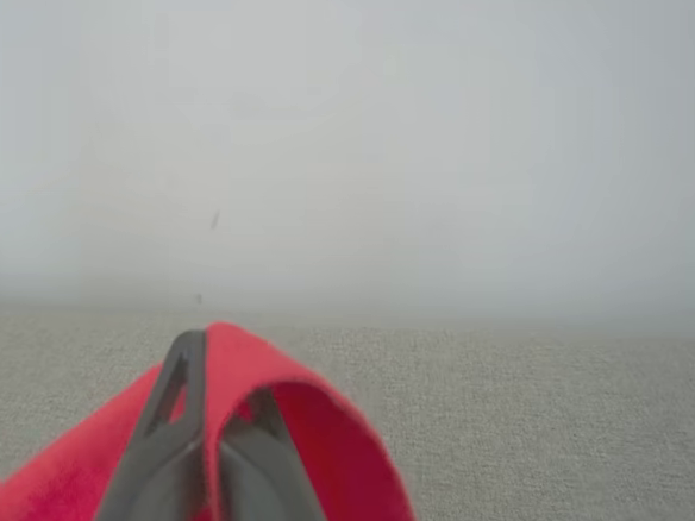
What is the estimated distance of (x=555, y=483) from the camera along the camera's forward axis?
28.2 centimetres

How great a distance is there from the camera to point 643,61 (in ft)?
1.371

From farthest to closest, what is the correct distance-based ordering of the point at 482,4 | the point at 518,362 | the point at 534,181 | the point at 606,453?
the point at 534,181
the point at 482,4
the point at 518,362
the point at 606,453

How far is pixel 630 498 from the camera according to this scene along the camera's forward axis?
277 mm

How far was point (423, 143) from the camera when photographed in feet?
1.476

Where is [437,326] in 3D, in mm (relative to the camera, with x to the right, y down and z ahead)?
(77, 59, 536)

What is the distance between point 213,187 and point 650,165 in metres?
0.316

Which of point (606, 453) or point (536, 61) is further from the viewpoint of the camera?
point (536, 61)

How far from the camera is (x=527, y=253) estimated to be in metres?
0.495

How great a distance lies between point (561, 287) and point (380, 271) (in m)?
0.144

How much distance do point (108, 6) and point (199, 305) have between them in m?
0.259

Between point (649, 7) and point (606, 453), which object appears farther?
point (649, 7)

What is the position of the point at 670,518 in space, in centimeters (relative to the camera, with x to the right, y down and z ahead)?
(14.0, 11.3, 26.9)

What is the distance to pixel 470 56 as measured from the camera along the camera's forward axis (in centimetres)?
41.8

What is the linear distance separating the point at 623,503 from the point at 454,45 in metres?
0.291

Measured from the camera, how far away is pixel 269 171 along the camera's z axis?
1.528ft

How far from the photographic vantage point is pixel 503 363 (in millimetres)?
356

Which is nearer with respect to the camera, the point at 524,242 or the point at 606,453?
the point at 606,453

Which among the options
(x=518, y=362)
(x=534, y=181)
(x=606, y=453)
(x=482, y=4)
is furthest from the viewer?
(x=534, y=181)

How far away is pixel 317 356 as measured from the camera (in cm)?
35.8

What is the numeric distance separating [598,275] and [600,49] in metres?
0.174

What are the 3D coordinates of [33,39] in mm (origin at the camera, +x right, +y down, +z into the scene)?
(-232, -167, 415)

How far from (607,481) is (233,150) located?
1.083ft
